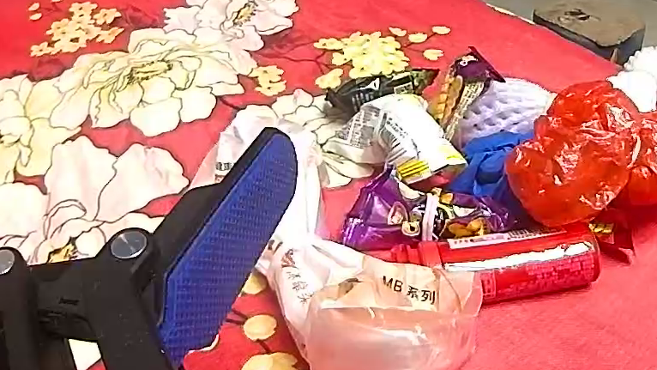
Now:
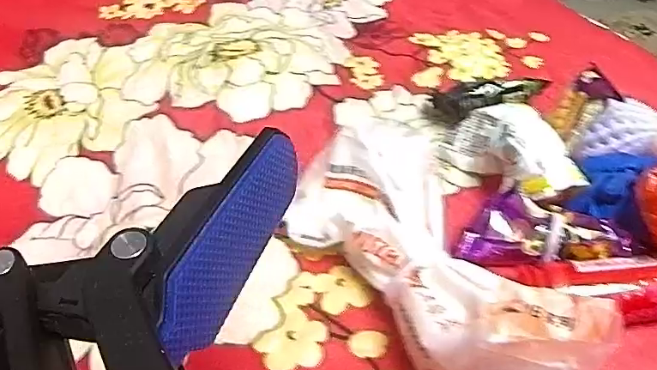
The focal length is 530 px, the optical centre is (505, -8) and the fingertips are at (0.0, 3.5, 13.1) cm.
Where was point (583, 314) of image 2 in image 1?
[443, 287]
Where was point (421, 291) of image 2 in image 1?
[290, 271]
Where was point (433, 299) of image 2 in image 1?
[298, 277]
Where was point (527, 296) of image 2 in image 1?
[389, 272]
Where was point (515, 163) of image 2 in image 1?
[392, 149]
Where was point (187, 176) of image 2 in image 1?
[104, 189]
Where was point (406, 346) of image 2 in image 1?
[287, 326]
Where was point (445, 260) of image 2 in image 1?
[314, 242]
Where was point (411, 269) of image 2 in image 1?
[284, 252]
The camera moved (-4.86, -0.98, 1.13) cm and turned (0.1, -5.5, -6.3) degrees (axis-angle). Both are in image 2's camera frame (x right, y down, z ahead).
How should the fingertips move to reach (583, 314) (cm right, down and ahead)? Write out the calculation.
Match in image 1: (443, 287)
Lens distortion: too large to triangulate
Depth ≈ 17.3 cm
Right of the camera ≈ 3.0 cm
Down from the camera ≈ 12.3 cm
Offset = (right, down, depth) - fingertips = (3.0, 12.3, 17.3) - (0.0, 3.5, 13.1) = (3.0, 8.8, 4.2) cm
Between the fingers? no
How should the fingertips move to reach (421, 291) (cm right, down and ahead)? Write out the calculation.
Match in image 1: (290, 271)
Lens distortion: too large to triangulate
Depth ≈ 17.0 cm
Right of the camera ≈ -3.1 cm
Down from the camera ≈ 11.0 cm
Offset = (right, down, depth) - fingertips = (-3.1, 11.0, 17.0) - (0.0, 3.5, 13.1) = (-3.1, 7.5, 3.9) cm
Between the fingers? no
